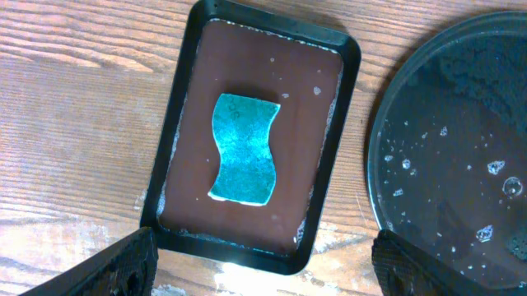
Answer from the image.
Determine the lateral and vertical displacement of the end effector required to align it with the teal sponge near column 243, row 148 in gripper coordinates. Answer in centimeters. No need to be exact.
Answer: 2cm to the left / 6cm down
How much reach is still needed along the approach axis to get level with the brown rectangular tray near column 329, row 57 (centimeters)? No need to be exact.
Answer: 26cm
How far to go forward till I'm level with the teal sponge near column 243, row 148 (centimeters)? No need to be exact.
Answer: 19cm
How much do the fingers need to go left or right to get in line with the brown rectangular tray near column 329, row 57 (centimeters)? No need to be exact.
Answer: 8cm to the right
